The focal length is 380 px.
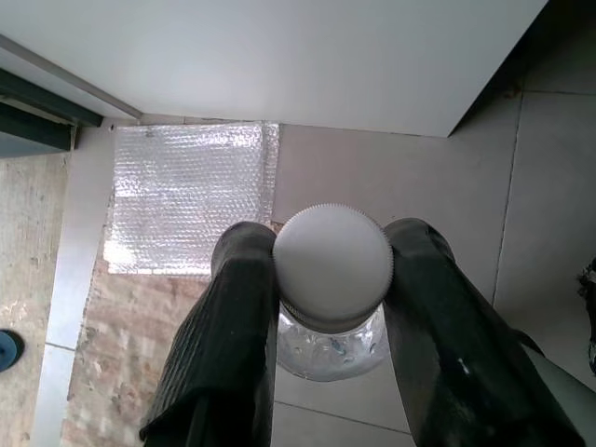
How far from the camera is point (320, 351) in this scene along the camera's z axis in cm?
10.4

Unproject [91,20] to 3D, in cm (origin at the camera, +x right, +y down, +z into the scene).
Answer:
(-21.2, -20.4, 38.0)

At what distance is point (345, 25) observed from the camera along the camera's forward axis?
324 millimetres

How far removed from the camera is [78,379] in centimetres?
76.3

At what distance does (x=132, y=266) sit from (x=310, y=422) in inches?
17.24

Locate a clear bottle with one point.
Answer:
(332, 308)

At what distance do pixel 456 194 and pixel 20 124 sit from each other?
30.16 inches

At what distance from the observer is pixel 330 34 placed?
13.54 inches

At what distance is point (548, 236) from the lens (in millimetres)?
590

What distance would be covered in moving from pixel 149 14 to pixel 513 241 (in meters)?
0.586

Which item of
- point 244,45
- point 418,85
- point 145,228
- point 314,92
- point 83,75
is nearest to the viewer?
point 244,45

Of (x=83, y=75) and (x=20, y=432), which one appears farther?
(x=20, y=432)

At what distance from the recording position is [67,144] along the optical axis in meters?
0.754

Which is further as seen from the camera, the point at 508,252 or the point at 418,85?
the point at 508,252

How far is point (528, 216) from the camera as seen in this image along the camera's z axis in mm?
597

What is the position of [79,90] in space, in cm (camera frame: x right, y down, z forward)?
(-35.3, -20.8, 59.7)

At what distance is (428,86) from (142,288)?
2.004 feet

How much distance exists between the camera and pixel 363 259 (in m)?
0.079
